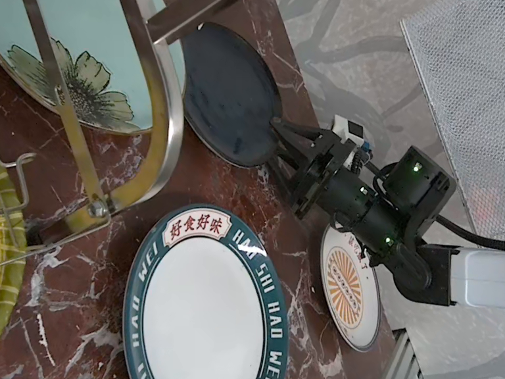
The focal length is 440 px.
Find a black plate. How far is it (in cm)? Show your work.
Pixel: (230, 85)
Edge pixels: (229, 30), (235, 165)
Size in pixels = sqrt((235 - 229)^2 + (165 - 30)^2) = 135 px
Physical size: about 17.2 cm
Distance from the camera = focal length * physical size / size in pixels = 440 * 17.2 / 135 = 56.1 cm
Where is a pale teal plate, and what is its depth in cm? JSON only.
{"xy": [81, 8], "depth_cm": 38.4}
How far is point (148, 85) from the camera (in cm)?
23.0
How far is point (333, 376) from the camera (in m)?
0.568
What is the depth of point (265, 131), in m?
0.574
